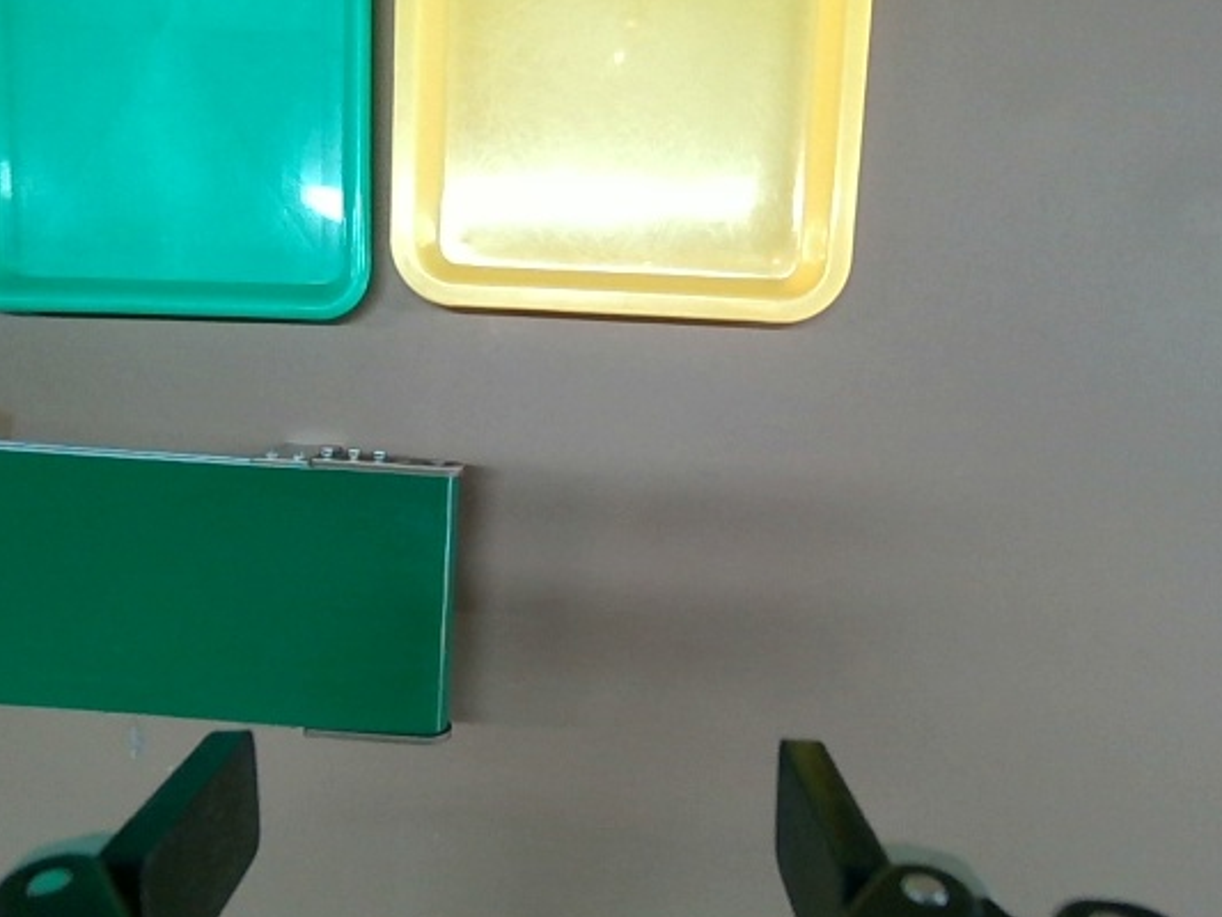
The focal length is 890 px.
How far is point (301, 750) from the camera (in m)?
0.576
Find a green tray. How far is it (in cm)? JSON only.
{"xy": [152, 44], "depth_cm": 52.3}
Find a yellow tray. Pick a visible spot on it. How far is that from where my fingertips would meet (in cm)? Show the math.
Where the fingertips would meet: pixel (525, 760), depth ≈ 16.4 cm
Yellow tray: pixel (631, 60), depth ≈ 51.8 cm
Forward = object depth − fingertip depth = 51.8 − 16.4 = 35.4 cm
Right of the fingertips ≈ 3.9 cm
Down from the fingertips ≈ -28.1 cm
Total distance = √(forward² + right² + down²) = √(35.4² + 3.9² + (-28.1)²) = 45.4 cm
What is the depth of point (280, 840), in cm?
58.4
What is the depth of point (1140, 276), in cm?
52.8
